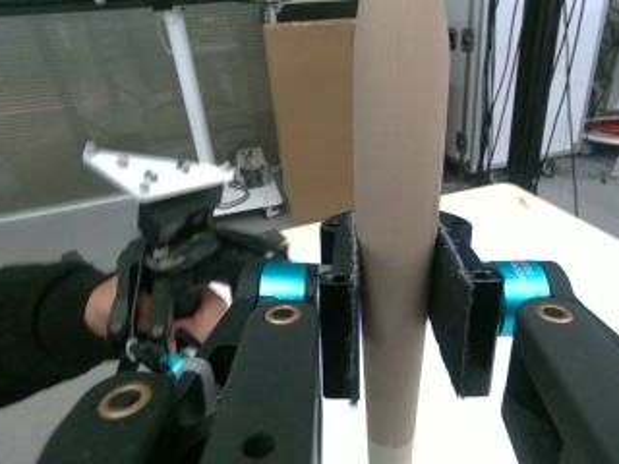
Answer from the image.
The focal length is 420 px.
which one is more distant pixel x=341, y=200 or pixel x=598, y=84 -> pixel x=598, y=84
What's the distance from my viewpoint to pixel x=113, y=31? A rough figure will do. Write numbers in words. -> seven feet
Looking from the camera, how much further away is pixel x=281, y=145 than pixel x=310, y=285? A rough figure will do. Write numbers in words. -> six feet
